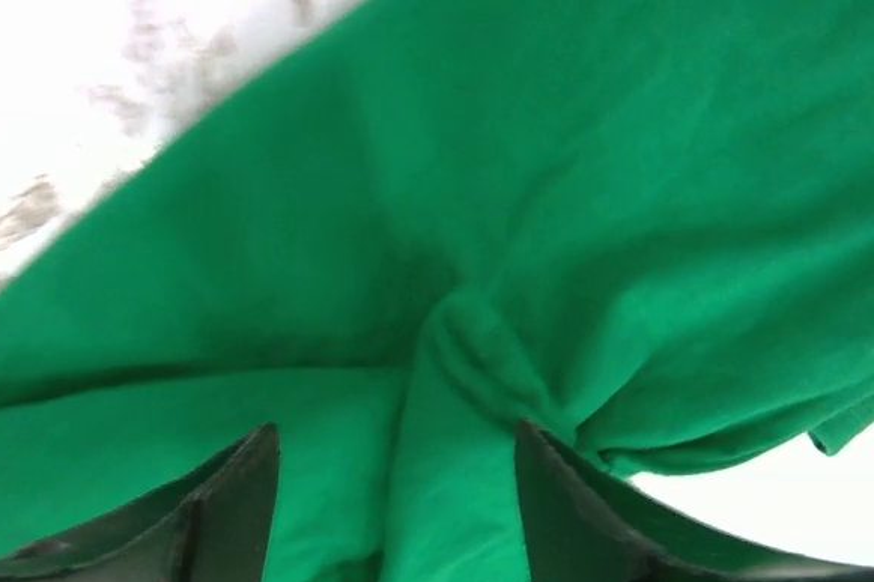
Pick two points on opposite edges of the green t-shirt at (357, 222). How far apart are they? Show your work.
Physical size: about 13.6 cm
Opposite edges: (271, 70), (515, 502)
Size in pixels = sqrt((515 - 271)^2 + (502 - 70)^2) = 496 px
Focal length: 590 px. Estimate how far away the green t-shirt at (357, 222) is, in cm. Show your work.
Distance from the camera = focal length * physical size / size in pixels = 590 * 13.6 / 496 = 16.2 cm
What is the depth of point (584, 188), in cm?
16.6
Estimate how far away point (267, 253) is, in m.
0.157
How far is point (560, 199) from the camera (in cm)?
16.6
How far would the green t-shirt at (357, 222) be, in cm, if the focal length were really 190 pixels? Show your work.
Distance from the camera = focal length * physical size / size in pixels = 190 * 13.6 / 496 = 5.2 cm
